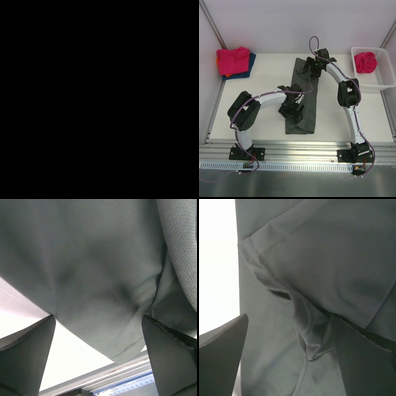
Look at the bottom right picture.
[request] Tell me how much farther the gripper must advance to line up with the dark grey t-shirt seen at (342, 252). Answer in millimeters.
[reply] 30 millimeters
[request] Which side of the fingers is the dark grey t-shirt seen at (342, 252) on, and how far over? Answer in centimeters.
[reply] right 4.3 centimeters
